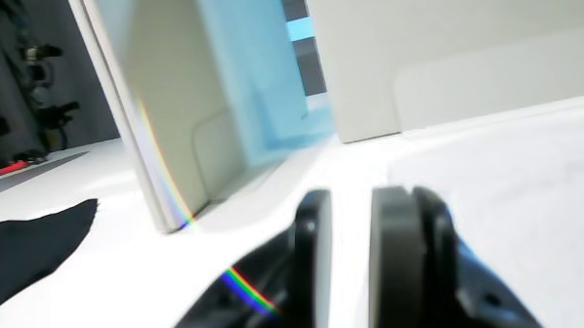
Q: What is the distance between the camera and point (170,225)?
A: Roughly 0.560 meters.
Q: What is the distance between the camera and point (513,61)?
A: Roughly 0.631 meters.
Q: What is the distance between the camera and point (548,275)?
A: Roughly 0.294 meters.
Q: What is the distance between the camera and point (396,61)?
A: Roughly 0.668 meters.
